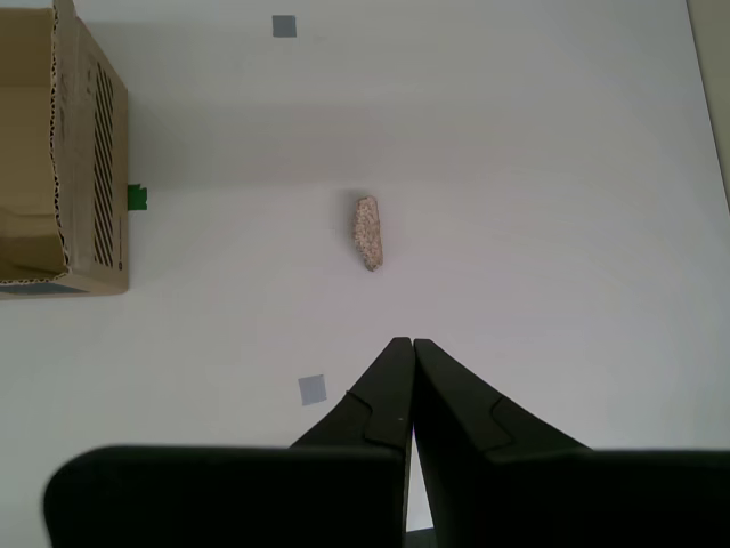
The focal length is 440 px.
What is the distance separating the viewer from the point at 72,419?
0.374 meters

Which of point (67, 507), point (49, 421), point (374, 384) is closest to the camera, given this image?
point (67, 507)

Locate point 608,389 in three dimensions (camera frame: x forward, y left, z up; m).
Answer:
(0.457, -0.240, -0.114)

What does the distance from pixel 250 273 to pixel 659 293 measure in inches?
17.01

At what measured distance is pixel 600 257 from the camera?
478 mm

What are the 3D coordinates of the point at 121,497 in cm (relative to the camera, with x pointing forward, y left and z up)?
(3.6, 2.1, -1.8)

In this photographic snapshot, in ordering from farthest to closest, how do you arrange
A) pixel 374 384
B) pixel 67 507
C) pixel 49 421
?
pixel 49 421
pixel 374 384
pixel 67 507

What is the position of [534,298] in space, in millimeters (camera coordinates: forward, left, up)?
(461, -166, -21)

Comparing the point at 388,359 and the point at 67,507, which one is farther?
the point at 388,359

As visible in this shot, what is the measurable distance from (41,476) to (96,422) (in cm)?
5.6

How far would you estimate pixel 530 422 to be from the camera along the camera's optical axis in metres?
0.066

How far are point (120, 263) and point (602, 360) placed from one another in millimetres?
469

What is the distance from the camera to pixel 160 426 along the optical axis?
38.4 cm

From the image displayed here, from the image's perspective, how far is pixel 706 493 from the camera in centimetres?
3.6

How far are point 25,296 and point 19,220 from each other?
6.6 centimetres

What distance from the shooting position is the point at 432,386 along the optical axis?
80mm

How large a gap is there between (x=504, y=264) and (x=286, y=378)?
244 mm

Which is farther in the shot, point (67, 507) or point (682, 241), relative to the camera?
point (682, 241)

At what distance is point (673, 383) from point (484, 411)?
50.8 centimetres

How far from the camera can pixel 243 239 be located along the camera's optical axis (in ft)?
1.330

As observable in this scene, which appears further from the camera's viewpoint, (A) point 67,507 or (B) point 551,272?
(B) point 551,272

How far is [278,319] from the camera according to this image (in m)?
0.413

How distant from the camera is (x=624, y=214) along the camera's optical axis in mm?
481
